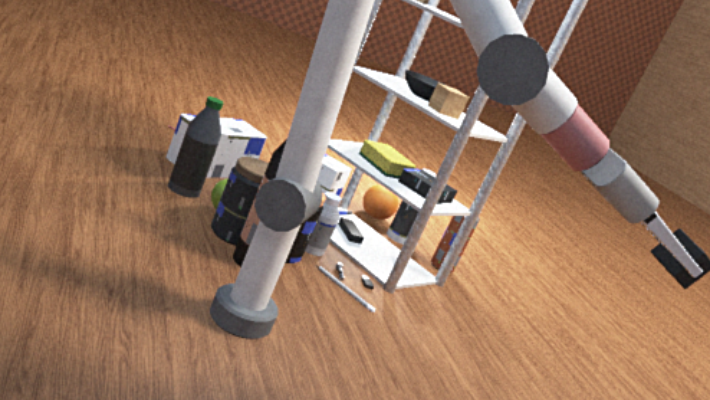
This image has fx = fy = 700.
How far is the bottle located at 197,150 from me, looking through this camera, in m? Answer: Approximately 1.25 m.
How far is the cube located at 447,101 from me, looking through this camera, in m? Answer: Approximately 1.22 m.
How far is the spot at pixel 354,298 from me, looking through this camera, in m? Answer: Approximately 1.17 m.
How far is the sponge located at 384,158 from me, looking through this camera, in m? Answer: Approximately 1.32 m.
